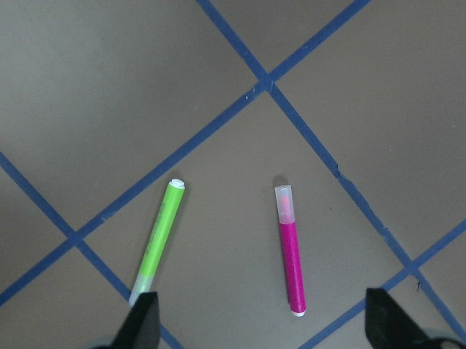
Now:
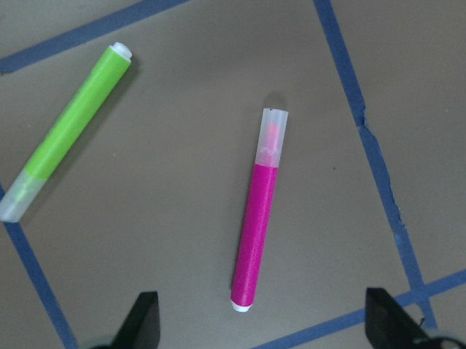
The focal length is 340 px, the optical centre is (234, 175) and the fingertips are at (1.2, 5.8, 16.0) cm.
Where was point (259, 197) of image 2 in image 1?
[289, 244]
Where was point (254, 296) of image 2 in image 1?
[306, 304]
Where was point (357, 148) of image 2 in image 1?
[340, 191]
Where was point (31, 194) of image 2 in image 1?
[148, 285]
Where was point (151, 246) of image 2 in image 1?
[230, 292]
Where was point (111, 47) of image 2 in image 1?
[170, 184]
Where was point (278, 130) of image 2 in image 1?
[288, 198]
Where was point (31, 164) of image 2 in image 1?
[143, 269]
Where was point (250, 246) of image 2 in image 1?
[293, 274]
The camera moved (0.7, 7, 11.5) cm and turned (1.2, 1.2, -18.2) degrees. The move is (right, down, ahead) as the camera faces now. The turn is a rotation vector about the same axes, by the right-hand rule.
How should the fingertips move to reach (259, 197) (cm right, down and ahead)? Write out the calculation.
Match in image 1: (289, 244)
Lens distortion: small
With the camera's turn undone = (289, 244) rotated by (-1.2, -1.2, 18.2) degrees = (257, 264)
Parallax in y = 264 - 197 = 67 px
Pixels from centre = 264 - 175 = 89 px
Depth = (focal length · move down - pixels from centre · move ahead) / parallax = (340 · 7 - 89 · 11.5) / 67 = (2380 - 1023.5) / 67 = 1356.5 / 67 = 20.2 cm
Right of the camera = (x - centre x) · depth / focal length = (259 - 234) · 20.2 / 340 = 1.5 cm
Down from the camera = (y - centre y) · depth / focal length = (197 - 175) · 20.2 / 340 = 1.3 cm
From the fingertips = (right, down, depth) - fingertips = (1.5, 1.3, 20.2) - (1.2, 5.8, 16.0) = (0.3, -4.5, 4.2) cm
Between the fingers? no
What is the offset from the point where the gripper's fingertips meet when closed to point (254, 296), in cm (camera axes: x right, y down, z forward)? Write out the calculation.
Match in image 1: (306, 304)
Lens distortion: small, but the parallax is too slight for a reliable depth
Depth by eye ≈ 23.2 cm
Right of the camera = (x - centre x) · depth / focal length = (254 - 234) · 23.2 / 340 = 1.4 cm
Down from the camera = (y - centre y) · depth / focal length = (296 - 175) · 23.2 / 340 = 8.3 cm
From the fingertips = (right, down, depth) - fingertips = (1.4, 8.3, 23.2) - (1.2, 5.8, 16.0) = (0.2, 2.5, 7.2) cm
Between the fingers? no
